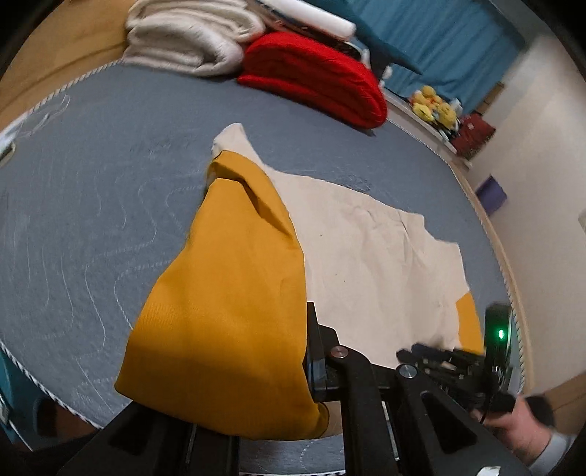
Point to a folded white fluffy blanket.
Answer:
(186, 37)

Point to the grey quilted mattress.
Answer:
[91,204]

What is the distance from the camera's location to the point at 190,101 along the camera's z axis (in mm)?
470

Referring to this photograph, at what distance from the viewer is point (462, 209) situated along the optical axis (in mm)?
843

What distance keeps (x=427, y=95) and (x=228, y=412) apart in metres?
1.742

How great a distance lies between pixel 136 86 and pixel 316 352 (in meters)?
0.811

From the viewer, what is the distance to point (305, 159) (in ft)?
1.606

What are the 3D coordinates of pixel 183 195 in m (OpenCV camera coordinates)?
(-0.163, -0.080, 0.305)

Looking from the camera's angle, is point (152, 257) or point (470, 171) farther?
point (470, 171)

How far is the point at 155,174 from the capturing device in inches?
12.03

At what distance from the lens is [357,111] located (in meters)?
0.695

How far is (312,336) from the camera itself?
0.089 m

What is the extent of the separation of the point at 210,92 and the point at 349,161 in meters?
0.474

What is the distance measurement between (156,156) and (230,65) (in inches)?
20.66

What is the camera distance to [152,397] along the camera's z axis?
49mm

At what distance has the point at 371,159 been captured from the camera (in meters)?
0.658

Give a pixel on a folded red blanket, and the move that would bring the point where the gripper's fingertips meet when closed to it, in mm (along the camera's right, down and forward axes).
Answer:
(314, 80), offset (82, -615, 484)

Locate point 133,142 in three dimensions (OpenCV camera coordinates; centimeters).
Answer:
(-30.5, -20.5, 32.0)

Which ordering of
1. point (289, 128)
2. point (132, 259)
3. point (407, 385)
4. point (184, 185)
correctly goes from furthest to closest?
point (289, 128) > point (184, 185) > point (132, 259) > point (407, 385)

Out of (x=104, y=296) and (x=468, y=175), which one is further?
(x=468, y=175)
